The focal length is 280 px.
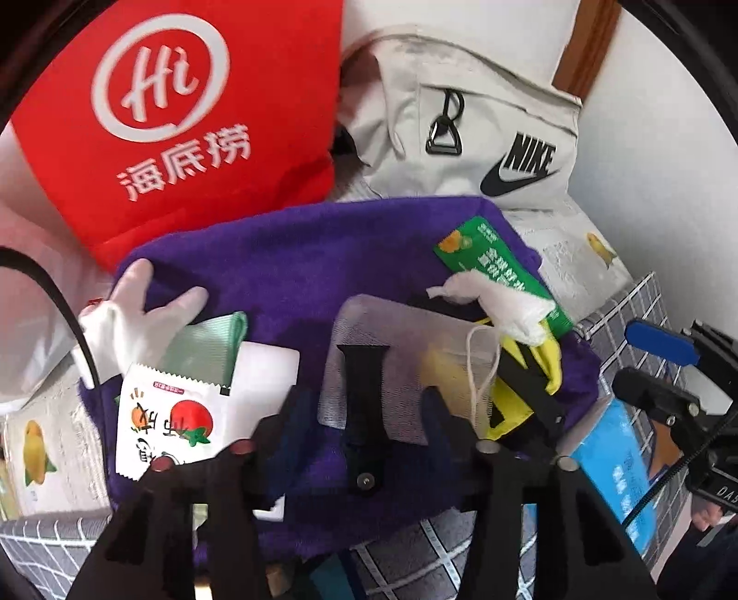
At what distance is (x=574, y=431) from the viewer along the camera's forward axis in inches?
5.27

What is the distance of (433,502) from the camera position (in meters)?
0.14

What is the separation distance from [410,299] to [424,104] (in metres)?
0.17

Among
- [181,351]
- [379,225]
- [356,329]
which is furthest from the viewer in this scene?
[379,225]

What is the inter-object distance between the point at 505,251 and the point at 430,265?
0.220 ft

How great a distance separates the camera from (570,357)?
0.18 metres

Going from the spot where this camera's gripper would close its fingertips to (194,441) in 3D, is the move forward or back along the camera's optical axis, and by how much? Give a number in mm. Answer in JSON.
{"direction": "back", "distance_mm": 26}

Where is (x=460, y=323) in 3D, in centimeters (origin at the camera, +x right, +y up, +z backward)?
(6.0, -0.2, -17.1)

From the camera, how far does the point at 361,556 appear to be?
0.418 ft

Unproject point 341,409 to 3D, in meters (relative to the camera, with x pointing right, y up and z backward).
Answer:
(-0.014, -0.053, -0.165)

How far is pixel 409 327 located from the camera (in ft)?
0.60

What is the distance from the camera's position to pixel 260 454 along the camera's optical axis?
0.242 ft

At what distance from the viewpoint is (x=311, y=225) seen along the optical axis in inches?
7.99

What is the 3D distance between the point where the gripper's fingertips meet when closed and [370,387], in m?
0.04

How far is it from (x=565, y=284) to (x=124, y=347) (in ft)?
1.25

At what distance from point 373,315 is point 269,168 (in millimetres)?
132

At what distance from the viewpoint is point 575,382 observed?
0.17 metres

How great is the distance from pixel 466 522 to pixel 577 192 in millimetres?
631

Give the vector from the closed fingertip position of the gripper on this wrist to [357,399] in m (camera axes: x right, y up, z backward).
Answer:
(-0.004, -0.013, -0.036)

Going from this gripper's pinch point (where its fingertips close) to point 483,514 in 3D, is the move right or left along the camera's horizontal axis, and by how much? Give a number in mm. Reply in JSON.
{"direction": "right", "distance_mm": 30}

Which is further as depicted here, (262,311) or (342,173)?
(342,173)

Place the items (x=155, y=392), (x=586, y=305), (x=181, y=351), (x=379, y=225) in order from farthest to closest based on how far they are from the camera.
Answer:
1. (x=586, y=305)
2. (x=379, y=225)
3. (x=181, y=351)
4. (x=155, y=392)

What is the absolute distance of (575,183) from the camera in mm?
424

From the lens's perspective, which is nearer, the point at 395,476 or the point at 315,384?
the point at 395,476

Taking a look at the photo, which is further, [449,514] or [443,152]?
[443,152]

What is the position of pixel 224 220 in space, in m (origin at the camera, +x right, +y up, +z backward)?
(-0.110, 0.079, -0.196)

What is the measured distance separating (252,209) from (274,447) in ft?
0.61
